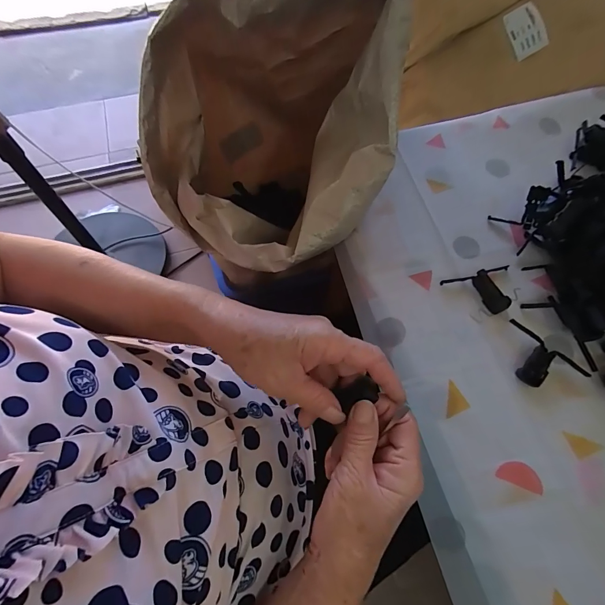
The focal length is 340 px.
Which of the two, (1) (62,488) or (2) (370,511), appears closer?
(1) (62,488)

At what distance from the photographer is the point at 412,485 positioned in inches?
9.07

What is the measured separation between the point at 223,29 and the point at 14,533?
0.50 metres

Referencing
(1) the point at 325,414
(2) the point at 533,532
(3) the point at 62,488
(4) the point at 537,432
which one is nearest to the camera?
(3) the point at 62,488

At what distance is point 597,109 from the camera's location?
1.612ft

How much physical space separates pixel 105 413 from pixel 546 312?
0.42 meters

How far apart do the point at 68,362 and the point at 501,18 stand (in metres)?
0.89

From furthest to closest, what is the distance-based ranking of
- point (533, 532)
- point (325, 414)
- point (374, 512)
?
point (533, 532) → point (325, 414) → point (374, 512)

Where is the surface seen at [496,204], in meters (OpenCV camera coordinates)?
(0.242, -0.122, 0.428)

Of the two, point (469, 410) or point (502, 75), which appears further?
point (502, 75)

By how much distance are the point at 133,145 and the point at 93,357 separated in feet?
4.11

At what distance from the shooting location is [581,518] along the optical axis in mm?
290

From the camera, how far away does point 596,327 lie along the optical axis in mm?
329

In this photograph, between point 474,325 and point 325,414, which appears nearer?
point 325,414

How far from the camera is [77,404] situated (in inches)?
8.06

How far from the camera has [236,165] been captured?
0.75 m

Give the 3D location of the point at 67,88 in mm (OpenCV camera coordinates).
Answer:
(-947, -866, 1383)

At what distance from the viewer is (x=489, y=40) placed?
0.68 meters

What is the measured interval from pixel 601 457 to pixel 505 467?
0.09 meters

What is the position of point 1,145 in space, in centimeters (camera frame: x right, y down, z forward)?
(-57.7, -30.2, 65.7)

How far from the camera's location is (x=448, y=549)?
0.29 metres

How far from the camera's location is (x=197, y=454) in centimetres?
24.3

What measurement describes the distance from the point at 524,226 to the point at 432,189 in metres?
0.12
